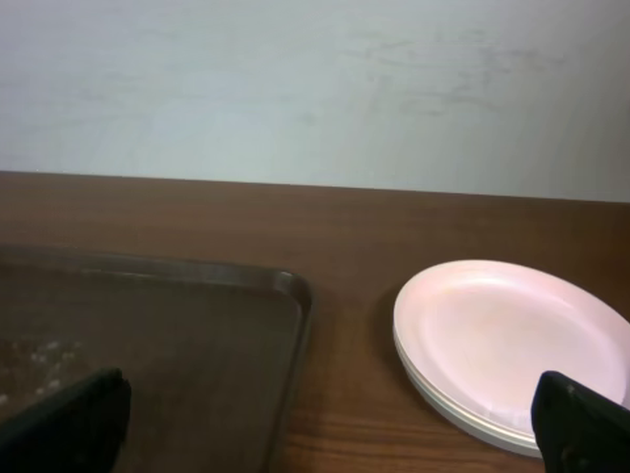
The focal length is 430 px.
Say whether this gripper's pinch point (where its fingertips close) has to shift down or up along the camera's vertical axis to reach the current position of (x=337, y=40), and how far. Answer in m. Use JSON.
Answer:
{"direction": "up", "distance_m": 0.275}

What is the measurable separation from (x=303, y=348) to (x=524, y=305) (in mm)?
200

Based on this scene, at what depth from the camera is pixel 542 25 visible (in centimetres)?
48.6

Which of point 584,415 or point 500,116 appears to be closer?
point 584,415

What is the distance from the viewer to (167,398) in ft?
0.974

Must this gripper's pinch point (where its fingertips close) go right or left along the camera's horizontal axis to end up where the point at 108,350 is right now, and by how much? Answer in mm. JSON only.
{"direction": "left", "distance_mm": 164}

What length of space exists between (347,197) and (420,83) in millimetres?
175

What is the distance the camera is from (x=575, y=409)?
0.078 meters

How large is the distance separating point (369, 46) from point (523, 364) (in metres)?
0.397

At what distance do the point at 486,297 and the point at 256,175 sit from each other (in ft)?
1.223

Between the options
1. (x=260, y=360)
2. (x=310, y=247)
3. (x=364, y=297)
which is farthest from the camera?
(x=310, y=247)

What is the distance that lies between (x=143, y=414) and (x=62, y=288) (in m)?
0.183

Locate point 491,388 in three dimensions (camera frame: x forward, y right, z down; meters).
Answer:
(0.301, 0.127, 0.109)

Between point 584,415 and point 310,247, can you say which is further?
point 310,247

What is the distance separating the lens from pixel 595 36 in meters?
0.485

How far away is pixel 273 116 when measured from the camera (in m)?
0.578

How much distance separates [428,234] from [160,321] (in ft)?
1.005

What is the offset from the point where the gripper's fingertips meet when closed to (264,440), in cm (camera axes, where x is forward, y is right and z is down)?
(17.5, -3.5, 9.5)

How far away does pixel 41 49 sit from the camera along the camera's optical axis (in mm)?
568

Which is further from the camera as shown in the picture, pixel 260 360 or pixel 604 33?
pixel 604 33

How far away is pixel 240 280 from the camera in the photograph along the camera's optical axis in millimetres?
413

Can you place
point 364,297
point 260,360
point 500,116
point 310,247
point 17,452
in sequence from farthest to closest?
point 500,116 > point 310,247 > point 364,297 > point 260,360 > point 17,452

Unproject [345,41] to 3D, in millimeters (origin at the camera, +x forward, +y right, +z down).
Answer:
(519, 38, -239)

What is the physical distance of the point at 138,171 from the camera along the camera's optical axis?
2.114 ft

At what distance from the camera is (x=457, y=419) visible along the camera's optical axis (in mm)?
276

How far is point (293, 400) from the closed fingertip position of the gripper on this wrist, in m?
0.208

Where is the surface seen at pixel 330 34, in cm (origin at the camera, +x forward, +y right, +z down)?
(51.8, 1.9, -24.6)
